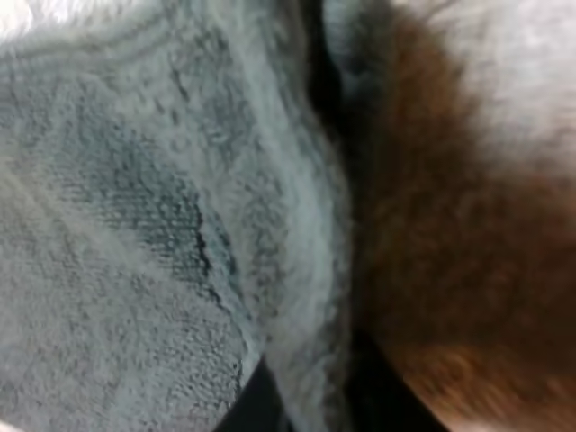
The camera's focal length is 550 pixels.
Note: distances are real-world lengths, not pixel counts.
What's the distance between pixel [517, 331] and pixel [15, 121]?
Roughly 15.9 centimeters.
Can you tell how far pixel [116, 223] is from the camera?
Roughly 16.6 centimeters.
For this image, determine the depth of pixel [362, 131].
Roughly 11.2 centimeters.
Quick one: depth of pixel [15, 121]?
Roughly 17.7 centimeters.
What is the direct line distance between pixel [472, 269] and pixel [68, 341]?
Roughly 15.5 centimeters.
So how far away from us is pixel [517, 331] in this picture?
Roughly 10.7 centimeters.
